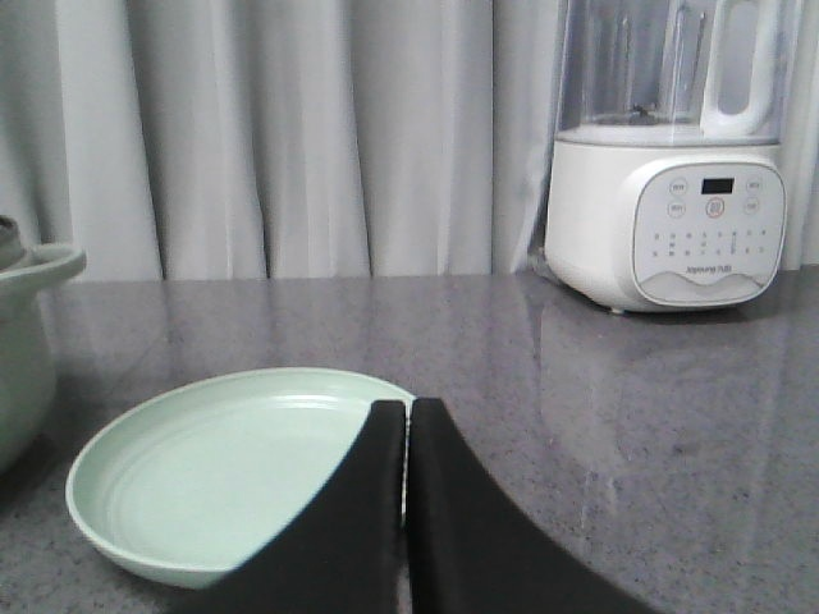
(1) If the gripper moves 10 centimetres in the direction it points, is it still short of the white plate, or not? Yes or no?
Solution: yes
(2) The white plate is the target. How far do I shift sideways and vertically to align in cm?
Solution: 11.7 centimetres left; 15.5 centimetres down
